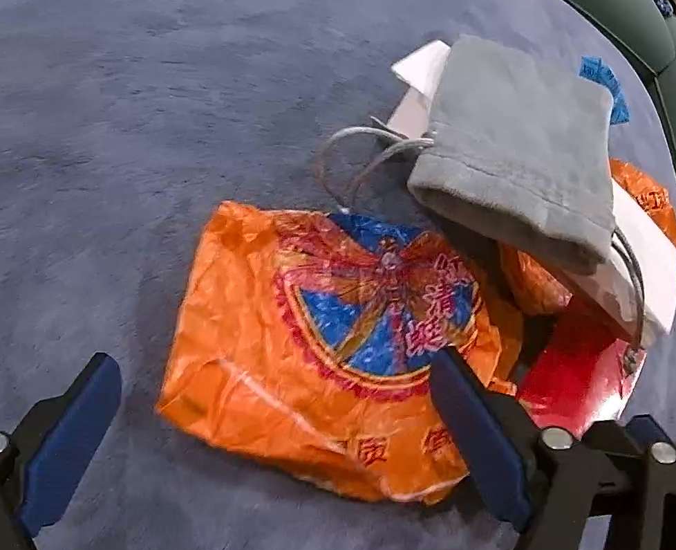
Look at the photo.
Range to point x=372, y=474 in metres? Approx. 0.108 metres.
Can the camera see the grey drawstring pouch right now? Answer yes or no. Yes.
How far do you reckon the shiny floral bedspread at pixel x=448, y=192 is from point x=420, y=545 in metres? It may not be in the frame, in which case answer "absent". absent
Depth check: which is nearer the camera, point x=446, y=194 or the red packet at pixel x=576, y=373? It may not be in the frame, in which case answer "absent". Point x=446, y=194.
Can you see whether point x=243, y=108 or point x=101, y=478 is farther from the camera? Point x=243, y=108.
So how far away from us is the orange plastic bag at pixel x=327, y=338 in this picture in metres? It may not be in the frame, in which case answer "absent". Approx. 0.126 metres.
